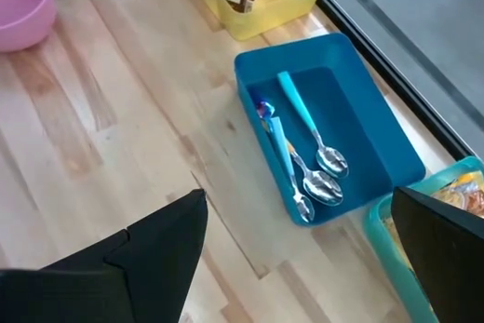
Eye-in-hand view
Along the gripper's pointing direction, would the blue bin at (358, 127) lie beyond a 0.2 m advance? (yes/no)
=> Yes.
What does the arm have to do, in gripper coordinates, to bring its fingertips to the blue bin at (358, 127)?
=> Right: 11.4 cm / down: 7.4 cm / forward: 37.2 cm.
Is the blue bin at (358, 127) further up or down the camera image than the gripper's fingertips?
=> Up.
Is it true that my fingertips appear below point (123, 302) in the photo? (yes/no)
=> No.
